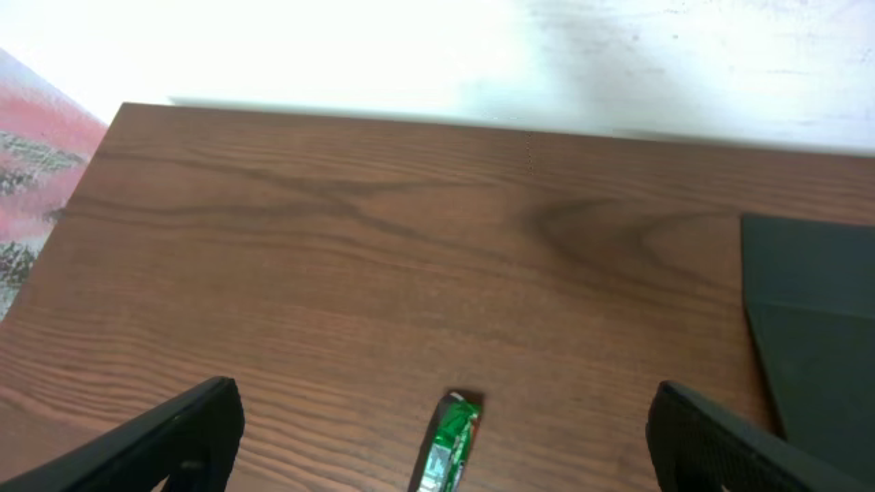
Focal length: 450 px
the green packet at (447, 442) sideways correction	right by 5 millimetres
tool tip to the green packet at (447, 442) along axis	155 millimetres
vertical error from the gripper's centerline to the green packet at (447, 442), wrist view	down by 197 millimetres
